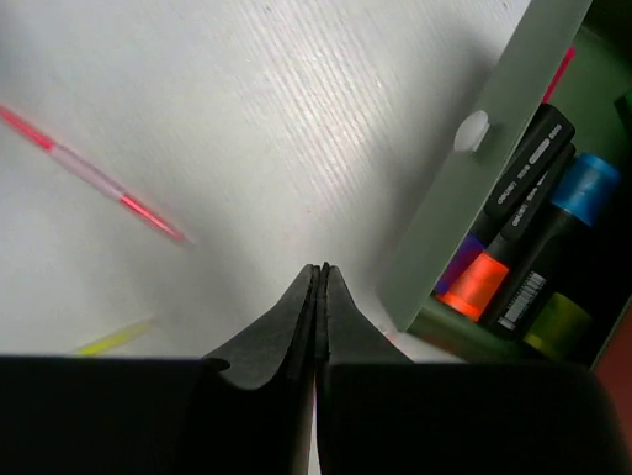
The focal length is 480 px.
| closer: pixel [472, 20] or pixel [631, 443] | pixel [631, 443] |
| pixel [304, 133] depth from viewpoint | 314 mm |
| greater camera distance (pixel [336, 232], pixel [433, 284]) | pixel [336, 232] |
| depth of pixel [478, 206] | 186 mm |
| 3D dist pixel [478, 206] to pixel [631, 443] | 99 mm |
